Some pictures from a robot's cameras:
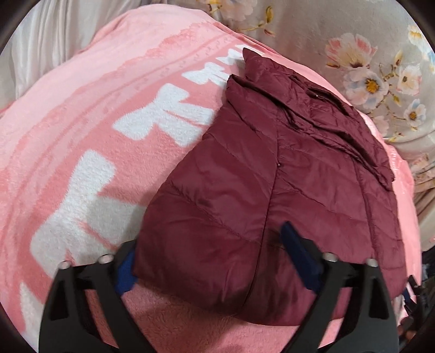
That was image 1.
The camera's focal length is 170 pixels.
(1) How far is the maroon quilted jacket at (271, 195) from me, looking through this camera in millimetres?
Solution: 141
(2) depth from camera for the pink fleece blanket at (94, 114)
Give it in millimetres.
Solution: 150
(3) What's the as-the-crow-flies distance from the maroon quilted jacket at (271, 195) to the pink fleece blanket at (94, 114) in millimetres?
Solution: 213
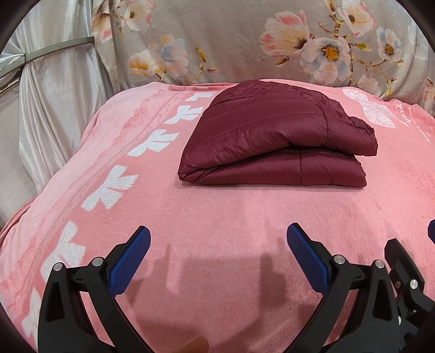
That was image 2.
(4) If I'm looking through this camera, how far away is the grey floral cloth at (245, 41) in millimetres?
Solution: 418
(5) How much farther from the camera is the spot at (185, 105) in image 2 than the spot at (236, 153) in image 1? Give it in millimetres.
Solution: 350
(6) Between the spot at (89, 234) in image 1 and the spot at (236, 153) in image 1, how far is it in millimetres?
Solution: 140
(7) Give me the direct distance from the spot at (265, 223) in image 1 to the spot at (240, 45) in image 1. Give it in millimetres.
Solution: 539
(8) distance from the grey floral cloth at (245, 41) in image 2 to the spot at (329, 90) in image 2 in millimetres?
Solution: 341
